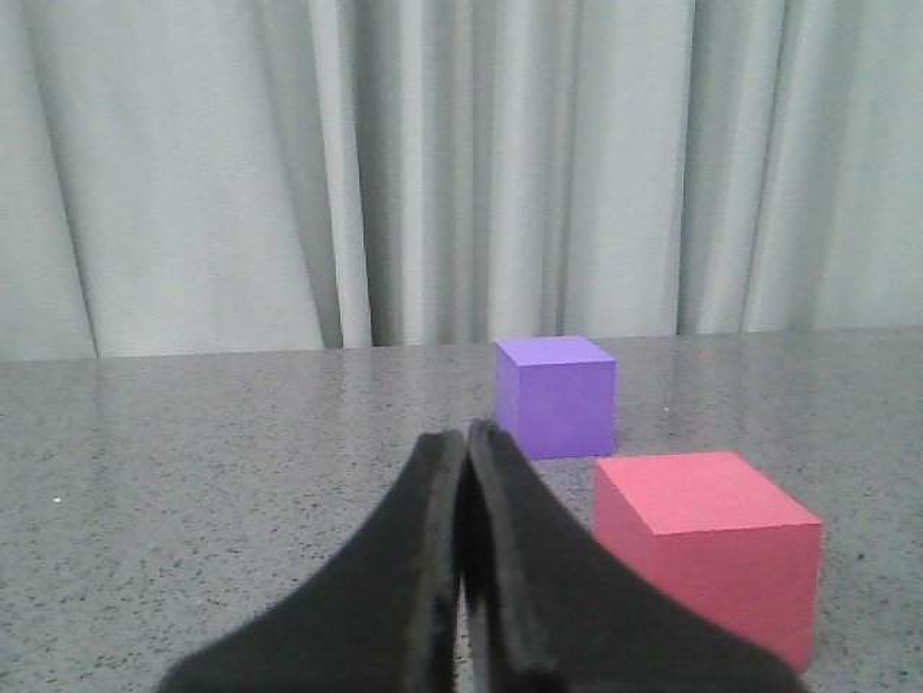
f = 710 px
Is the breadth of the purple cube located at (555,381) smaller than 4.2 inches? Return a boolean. true
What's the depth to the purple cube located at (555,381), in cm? around 41.6 centimetres
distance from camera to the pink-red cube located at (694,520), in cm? around 24.0 centimetres
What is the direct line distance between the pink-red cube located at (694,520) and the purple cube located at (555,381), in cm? around 18.0 centimetres
